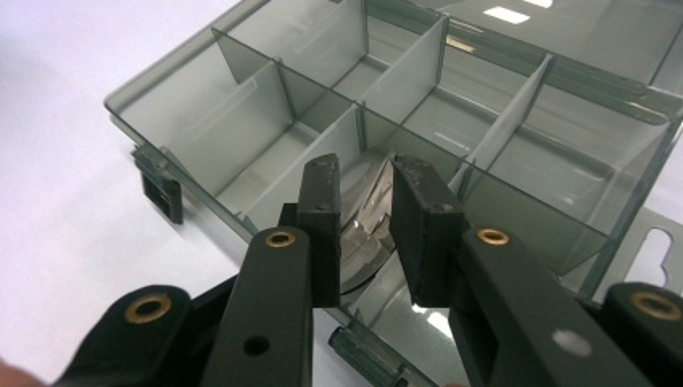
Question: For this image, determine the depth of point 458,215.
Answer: 7.4 cm, roughly.

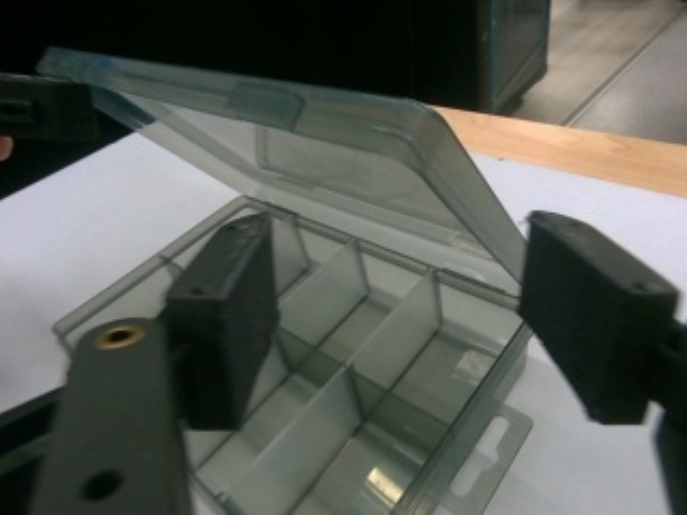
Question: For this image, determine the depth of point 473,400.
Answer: 15.9 cm, roughly.

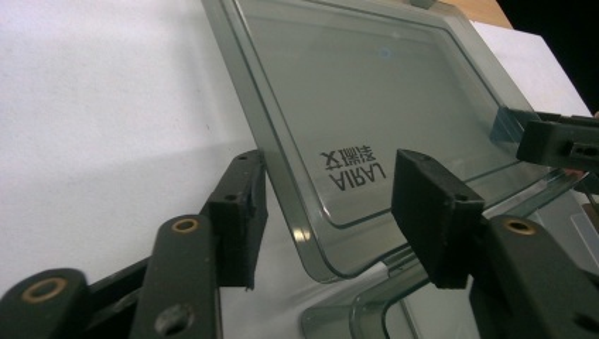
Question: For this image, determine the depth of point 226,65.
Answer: 11.8 cm, roughly.

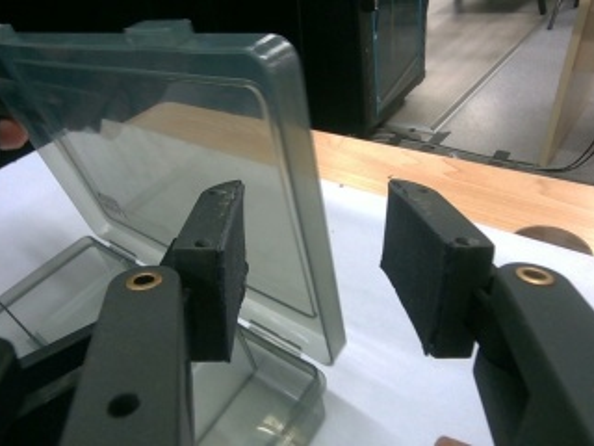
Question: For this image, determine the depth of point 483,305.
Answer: 7.3 cm, roughly.

